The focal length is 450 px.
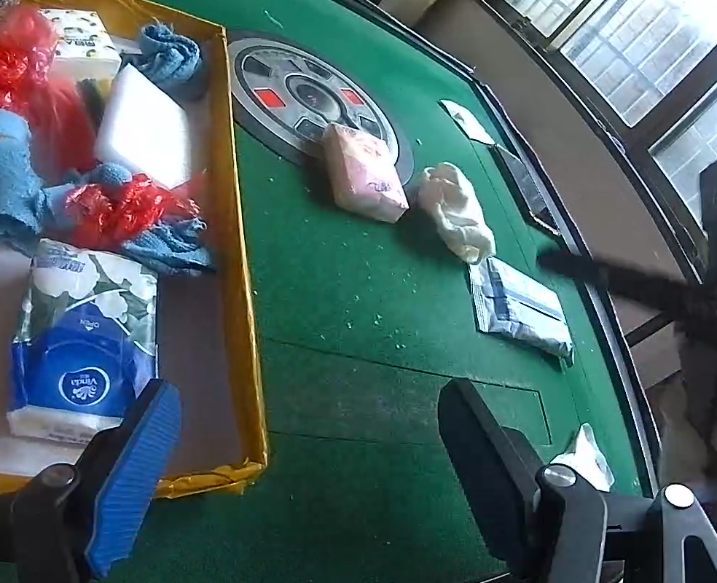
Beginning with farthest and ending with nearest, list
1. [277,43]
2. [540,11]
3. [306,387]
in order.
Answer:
[540,11]
[277,43]
[306,387]

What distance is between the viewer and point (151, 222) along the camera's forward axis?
169 millimetres

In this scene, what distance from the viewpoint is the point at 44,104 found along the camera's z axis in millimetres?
173

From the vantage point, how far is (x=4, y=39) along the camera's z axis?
15.0 cm

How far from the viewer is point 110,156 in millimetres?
165

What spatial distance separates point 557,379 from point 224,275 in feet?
1.05

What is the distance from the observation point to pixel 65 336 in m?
0.13

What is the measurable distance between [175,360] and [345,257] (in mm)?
141

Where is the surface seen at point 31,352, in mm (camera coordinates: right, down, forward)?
(-106, 22, 118)

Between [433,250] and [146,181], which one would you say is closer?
[146,181]

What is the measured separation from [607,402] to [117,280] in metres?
0.47

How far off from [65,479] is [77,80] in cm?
22.1

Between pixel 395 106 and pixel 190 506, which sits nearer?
pixel 190 506

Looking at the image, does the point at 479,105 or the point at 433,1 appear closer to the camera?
the point at 479,105

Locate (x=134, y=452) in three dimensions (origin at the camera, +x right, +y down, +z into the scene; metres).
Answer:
(-0.045, 0.034, 0.080)

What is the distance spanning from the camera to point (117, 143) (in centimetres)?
16.7

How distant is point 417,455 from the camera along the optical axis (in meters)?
0.23

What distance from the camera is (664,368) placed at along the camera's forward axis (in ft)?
2.74

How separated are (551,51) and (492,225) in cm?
157.4

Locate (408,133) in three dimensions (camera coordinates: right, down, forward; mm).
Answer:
(56, -169, 464)

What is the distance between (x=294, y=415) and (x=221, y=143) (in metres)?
0.14

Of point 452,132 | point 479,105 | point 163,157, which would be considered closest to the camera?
point 163,157

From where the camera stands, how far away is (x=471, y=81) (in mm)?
809
